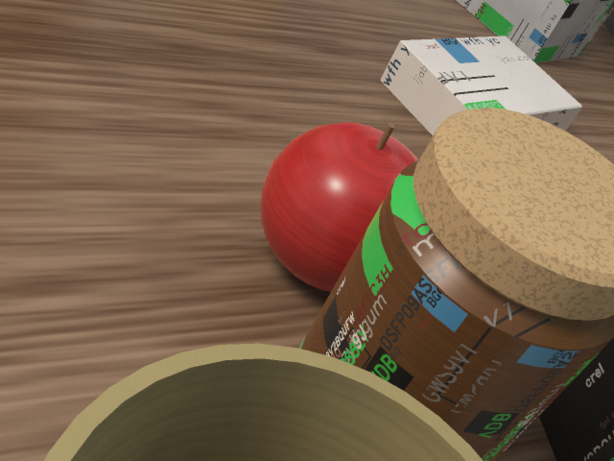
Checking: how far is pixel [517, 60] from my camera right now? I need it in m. approximately 0.474 metres
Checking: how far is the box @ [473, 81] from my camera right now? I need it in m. approximately 0.434 metres
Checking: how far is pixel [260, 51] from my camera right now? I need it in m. approximately 0.431 metres
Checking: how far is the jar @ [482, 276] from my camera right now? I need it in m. approximately 0.180 metres
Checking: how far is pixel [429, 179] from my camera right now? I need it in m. approximately 0.188 metres
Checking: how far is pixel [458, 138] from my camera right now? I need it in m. approximately 0.193 metres
